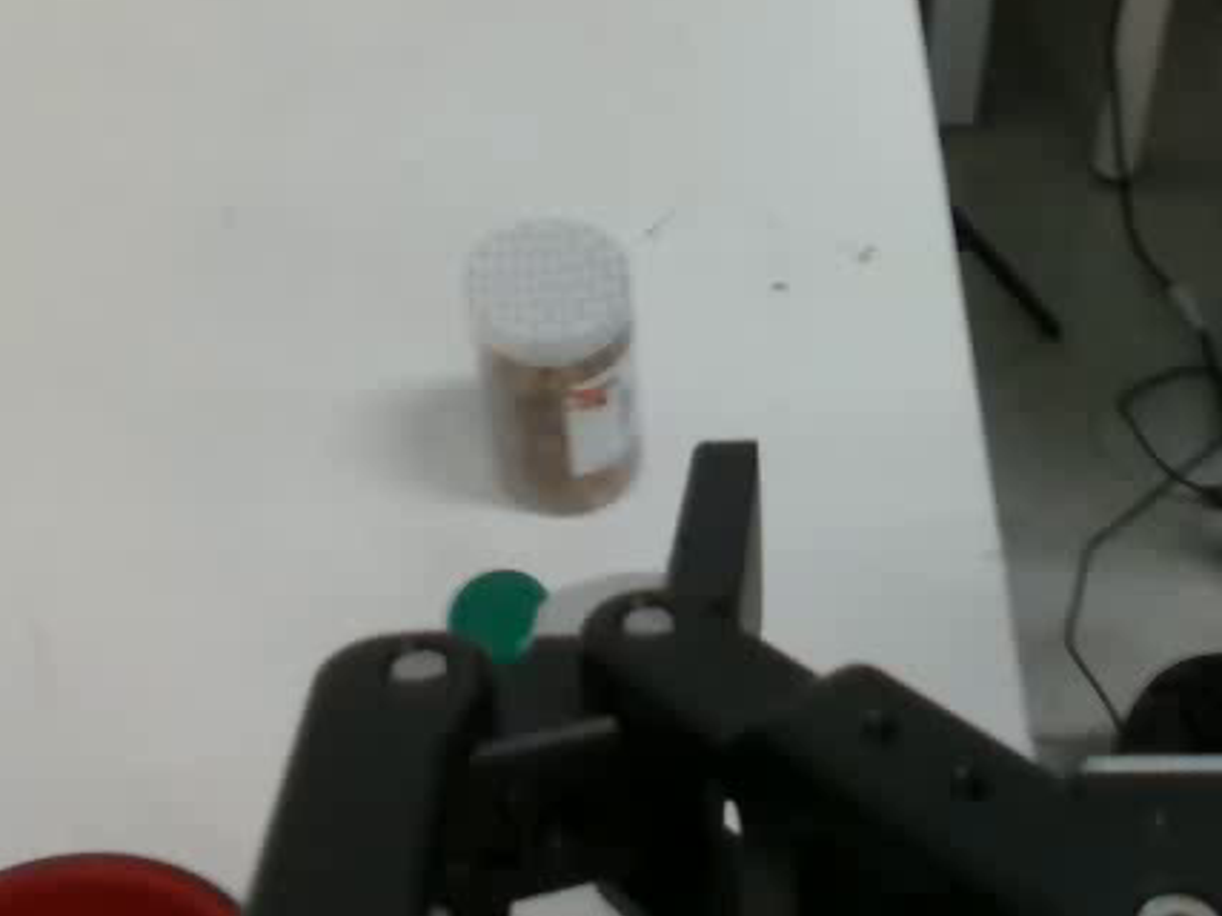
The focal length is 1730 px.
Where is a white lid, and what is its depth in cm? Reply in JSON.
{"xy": [545, 281], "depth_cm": 66.0}
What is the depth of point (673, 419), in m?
0.769
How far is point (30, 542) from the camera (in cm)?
71.0
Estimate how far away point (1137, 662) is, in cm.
134.7
